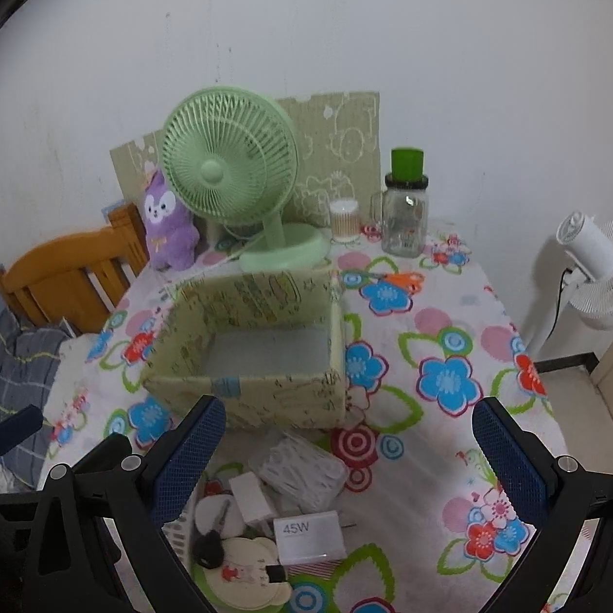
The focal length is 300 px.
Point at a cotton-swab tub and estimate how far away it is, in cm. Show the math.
Pixel: (344, 219)
Edge pixels: (342, 198), (347, 241)
Size in pixels = sqrt((347 - 342)^2 + (241 - 198)^2) = 43 px
True size ≈ 8.5 cm
Depth = focal length * true size / size in pixels = 300 * 8.5 / 43 = 59.3 cm
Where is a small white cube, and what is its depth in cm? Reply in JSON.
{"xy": [252, 499], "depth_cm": 21.6}
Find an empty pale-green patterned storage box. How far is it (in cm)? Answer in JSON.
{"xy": [253, 390], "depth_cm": 24.1}
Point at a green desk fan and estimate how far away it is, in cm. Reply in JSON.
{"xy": [234, 176], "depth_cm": 33.7}
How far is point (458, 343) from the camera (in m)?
0.376
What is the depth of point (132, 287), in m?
0.532
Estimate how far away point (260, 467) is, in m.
0.270
